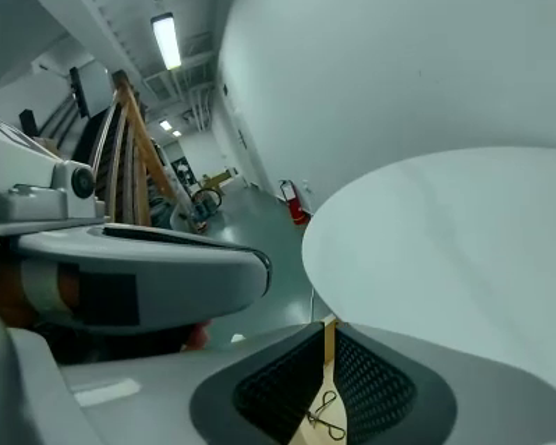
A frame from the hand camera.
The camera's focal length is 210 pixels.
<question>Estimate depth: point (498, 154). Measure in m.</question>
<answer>about 0.268 metres</answer>
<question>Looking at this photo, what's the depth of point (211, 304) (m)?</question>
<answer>about 0.075 metres</answer>
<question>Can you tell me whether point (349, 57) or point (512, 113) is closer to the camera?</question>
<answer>point (512, 113)</answer>
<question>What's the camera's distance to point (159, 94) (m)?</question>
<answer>about 3.305 metres</answer>
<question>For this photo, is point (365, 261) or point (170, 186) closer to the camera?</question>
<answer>point (365, 261)</answer>
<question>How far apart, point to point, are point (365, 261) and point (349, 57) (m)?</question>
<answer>about 0.836 metres</answer>
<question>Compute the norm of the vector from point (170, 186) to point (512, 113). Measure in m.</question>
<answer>about 3.003 metres</answer>
